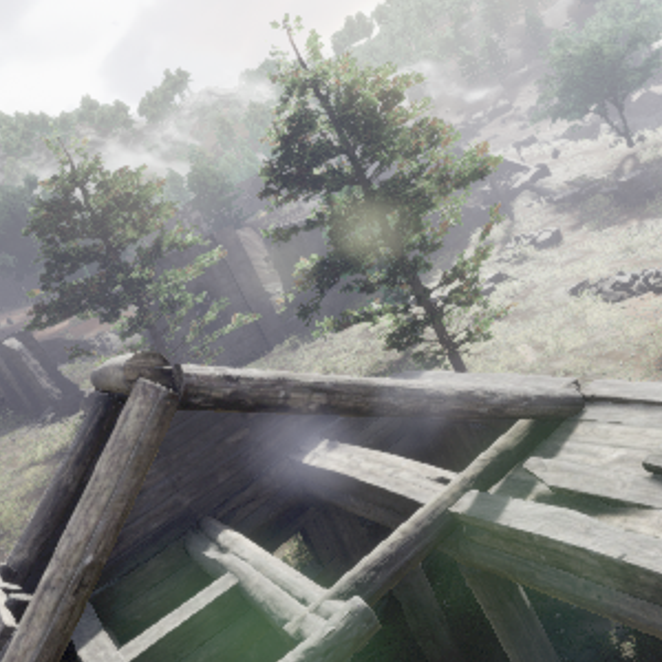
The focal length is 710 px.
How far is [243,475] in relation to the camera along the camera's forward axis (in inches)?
460

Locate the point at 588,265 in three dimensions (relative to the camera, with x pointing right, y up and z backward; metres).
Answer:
(11.08, 2.81, -30.23)

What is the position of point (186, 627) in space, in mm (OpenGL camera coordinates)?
(-1716, -3525, -8453)

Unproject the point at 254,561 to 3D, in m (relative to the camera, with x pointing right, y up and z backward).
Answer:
(-0.96, -2.91, -8.97)

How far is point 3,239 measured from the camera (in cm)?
6975

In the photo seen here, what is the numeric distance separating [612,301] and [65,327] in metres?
46.8

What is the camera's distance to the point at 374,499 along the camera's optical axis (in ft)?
31.8

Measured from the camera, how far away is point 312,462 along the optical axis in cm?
1101

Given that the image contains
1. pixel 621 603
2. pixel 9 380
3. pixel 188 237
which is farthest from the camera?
pixel 9 380

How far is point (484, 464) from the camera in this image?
850 cm

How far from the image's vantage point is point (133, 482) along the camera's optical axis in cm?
618

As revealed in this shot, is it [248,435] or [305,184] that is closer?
[248,435]

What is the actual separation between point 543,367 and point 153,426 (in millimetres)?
16657

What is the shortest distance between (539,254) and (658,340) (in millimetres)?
18854

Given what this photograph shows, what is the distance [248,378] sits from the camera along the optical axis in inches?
268

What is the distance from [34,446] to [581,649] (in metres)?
26.5

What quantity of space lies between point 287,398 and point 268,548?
567 centimetres

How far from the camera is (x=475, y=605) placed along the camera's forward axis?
12531 mm

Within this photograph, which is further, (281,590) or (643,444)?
(281,590)

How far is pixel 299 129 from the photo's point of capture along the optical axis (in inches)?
702

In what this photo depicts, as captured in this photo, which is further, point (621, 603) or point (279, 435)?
point (279, 435)

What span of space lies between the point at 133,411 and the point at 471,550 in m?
4.08

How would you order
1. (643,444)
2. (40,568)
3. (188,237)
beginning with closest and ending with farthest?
(643,444), (40,568), (188,237)
